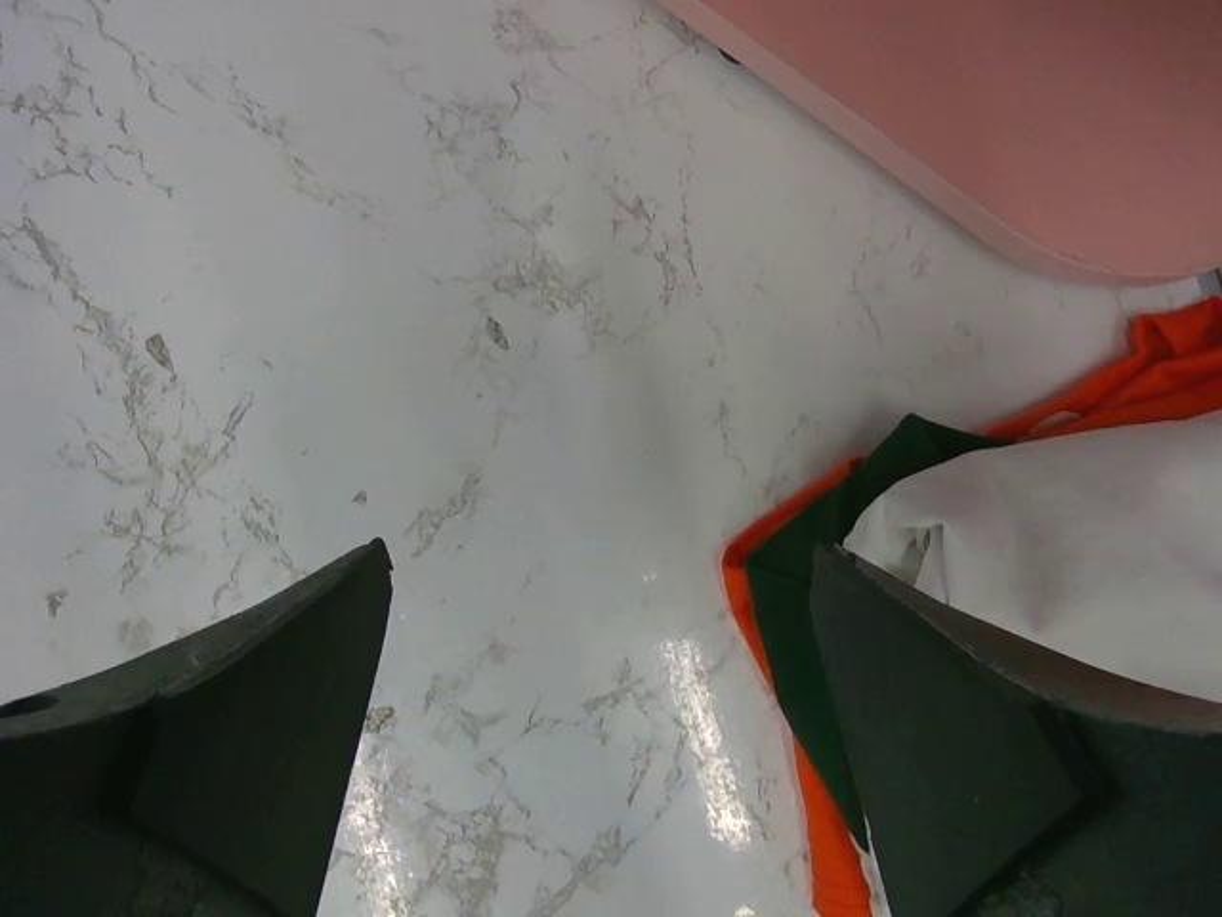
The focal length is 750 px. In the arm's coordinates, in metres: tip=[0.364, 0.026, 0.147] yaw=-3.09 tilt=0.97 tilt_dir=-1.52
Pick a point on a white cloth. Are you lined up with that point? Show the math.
White cloth: pixel (1070, 535)
Where the gripper would land if lowered vertically: (597, 552)
Gap right in the picture: about 0.146 m
Gap up in the picture: about 0.005 m
Picture right, in the arm's axes = (cos(yaw), sin(yaw)) = (cos(-3.09), sin(-3.09)) = (-0.999, -0.052)
Picture up, in the arm's axes = (-sin(yaw), cos(yaw)) = (0.052, -0.999)
Move = gap right * picture right + gap up * picture up = 0.146 * (-0.999, -0.052) + 0.005 * (0.052, -0.999) = (-0.146, -0.013) m
Target = tip + move = (0.364, 0.026) + (-0.146, -0.013) = (0.218, 0.013) m
Distance to move = sqrt((-0.146)^2 + (-0.013)^2) = 0.147 m
Lined up (within 0.02 m)? 0.147 >= 0.02, so no
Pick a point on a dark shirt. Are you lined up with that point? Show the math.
Dark shirt: pixel (785, 585)
Where the gripper would land if lowered vertically: (597, 552)
Gap right in the picture: about 0.065 m
Gap up in the picture: about -0.011 m
Picture right, in the arm's axes = (cos(yaw), sin(yaw)) = (cos(-3.09), sin(-3.09)) = (-0.999, -0.052)
Picture up, in the arm's axes = (-sin(yaw), cos(yaw)) = (0.052, -0.999)
Move = gap right * picture right + gap up * picture up = 0.065 * (-0.999, -0.052) + (-0.011) * (0.052, -0.999) = (-0.066, 0.008) m
Target = tip + move = (0.364, 0.026) + (-0.066, 0.008) = (0.298, 0.034) m
Distance to move = sqrt((-0.066)^2 + 0.008^2) = 0.066 m
Lined up (within 0.02 m)? 0.066 >= 0.02, so no
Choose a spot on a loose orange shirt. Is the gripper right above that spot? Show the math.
Loose orange shirt: pixel (829, 835)
Where the gripper would land if lowered vertically: (597, 552)
Gap right in the picture: about 0.084 m
Gap up in the picture: about -0.101 m
Picture right, in the arm's axes = (cos(yaw), sin(yaw)) = (cos(-3.09), sin(-3.09)) = (-0.999, -0.052)
Picture up, in the arm's axes = (-sin(yaw), cos(yaw)) = (0.052, -0.999)
Move = gap right * picture right + gap up * picture up = 0.084 * (-0.999, -0.052) + (-0.101) * (0.052, -0.999) = (-0.089, 0.097) m
Target = tip + move = (0.364, 0.026) + (-0.089, 0.097) = (0.275, 0.123) m
Distance to move = sqrt((-0.089)^2 + 0.097^2) = 0.132 m
Lined up (within 0.02 m)? 0.132 >= 0.02, so no
